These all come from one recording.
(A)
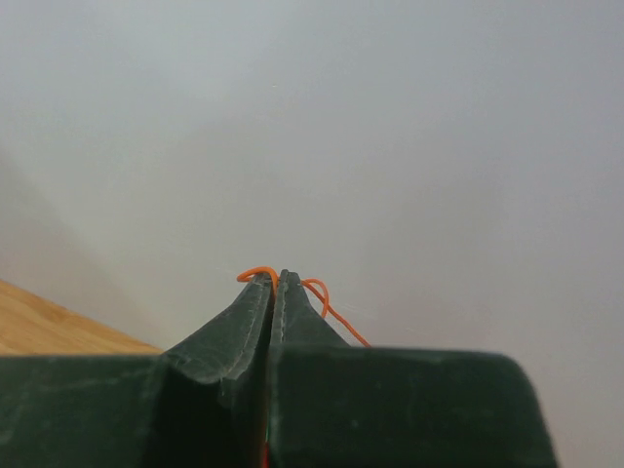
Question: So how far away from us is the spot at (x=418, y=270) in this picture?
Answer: From where the picture was taken, the spot at (x=418, y=270) is about 14.4 in away.

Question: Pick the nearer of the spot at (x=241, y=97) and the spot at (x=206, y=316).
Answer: Of the spot at (x=241, y=97) and the spot at (x=206, y=316), nearest the camera position is the spot at (x=241, y=97).

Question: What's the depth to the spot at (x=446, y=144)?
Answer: From the viewpoint of this photo, the spot at (x=446, y=144) is 11.6 in away.

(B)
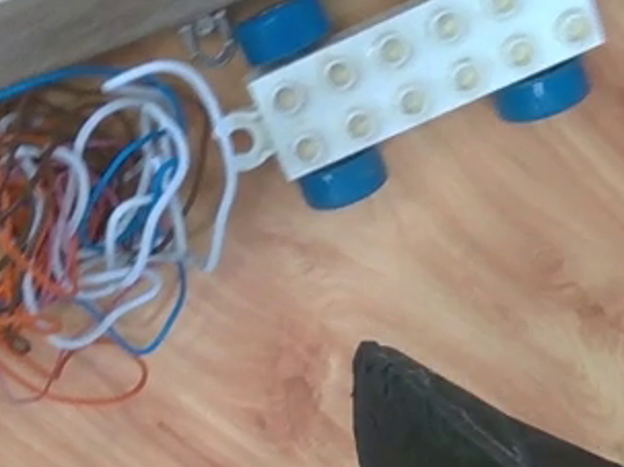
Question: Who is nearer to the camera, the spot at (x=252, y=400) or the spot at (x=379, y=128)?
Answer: Of the spot at (x=379, y=128) and the spot at (x=252, y=400), the one nearer the lens is the spot at (x=379, y=128).

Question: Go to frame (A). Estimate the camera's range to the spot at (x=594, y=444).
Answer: From where the picture was taken, the spot at (x=594, y=444) is about 15.8 in away.

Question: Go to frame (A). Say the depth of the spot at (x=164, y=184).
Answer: The estimated depth of the spot at (x=164, y=184) from the camera is 17.0 in.

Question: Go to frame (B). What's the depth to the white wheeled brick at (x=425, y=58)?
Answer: Looking through the camera, the white wheeled brick at (x=425, y=58) is about 10.4 in away.

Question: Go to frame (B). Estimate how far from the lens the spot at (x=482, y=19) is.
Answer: Measured from the camera, the spot at (x=482, y=19) is 10.4 in away.

